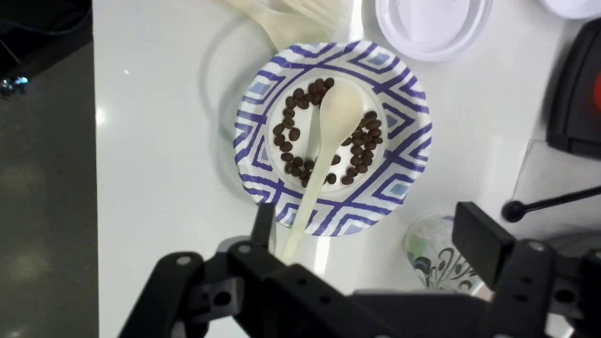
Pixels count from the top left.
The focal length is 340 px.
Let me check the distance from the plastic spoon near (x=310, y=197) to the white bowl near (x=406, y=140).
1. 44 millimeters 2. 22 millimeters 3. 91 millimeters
3
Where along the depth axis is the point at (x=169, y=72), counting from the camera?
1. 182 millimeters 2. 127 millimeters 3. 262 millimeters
3
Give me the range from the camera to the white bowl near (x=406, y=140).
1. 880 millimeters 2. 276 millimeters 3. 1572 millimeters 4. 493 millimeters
2
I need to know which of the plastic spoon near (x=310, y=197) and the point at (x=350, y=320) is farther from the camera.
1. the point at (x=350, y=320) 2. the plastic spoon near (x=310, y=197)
2
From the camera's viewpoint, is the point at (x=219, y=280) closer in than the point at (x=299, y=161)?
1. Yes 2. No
1
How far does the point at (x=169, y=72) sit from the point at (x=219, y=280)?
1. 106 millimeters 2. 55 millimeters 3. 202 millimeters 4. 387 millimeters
3
